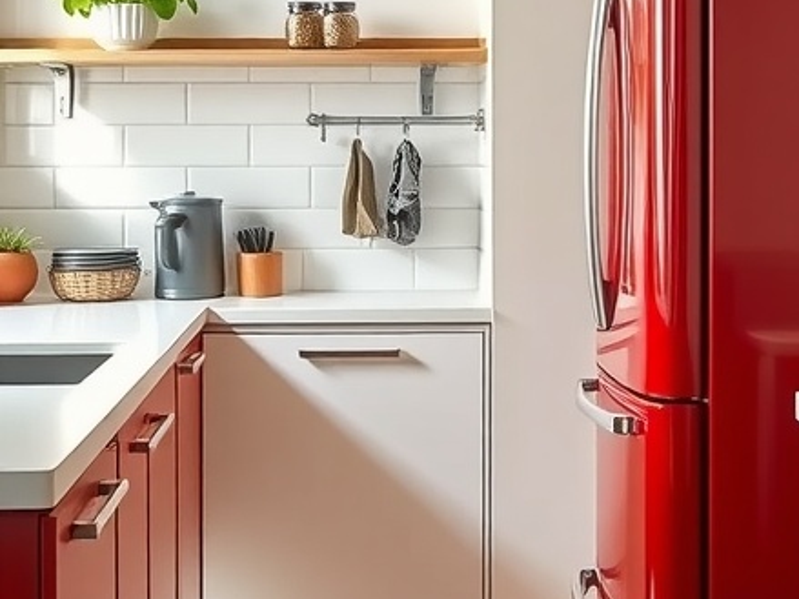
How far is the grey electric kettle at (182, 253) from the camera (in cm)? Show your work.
Edges: (187, 193), (187, 300)
True size ≈ 25.4 cm
Size in the image = 300 - 193 = 107 px
Focal length ≈ 1740 px
Distance from the camera = focal length · true size / size in the image = 1740 · 25.4 / 107 = 413.0 cm
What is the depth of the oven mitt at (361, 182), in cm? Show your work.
Edges: (359, 138), (359, 239)
True size ≈ 24.8 cm
Size in the image = 239 - 138 = 101 px
Distance from the camera = focal length · true size / size in the image = 1740 · 24.8 / 101 = 427.2 cm
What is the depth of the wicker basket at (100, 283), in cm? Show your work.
Edges: (49, 285), (140, 282)
True size ≈ 21.3 cm
Size in the image = √((140 - 49)² + (285 - 282)²) = 91 px
Distance from the camera = focal length · true size / size in the image = 1740 · 21.3 / 91 = 407.3 cm
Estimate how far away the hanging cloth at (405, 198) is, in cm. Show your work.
Edges: (403, 136), (403, 247)
True size ≈ 27.1 cm
Size in the image = 247 - 136 = 111 px
Distance from the camera = focal length · true size / size in the image = 1740 · 27.1 / 111 = 424.8 cm
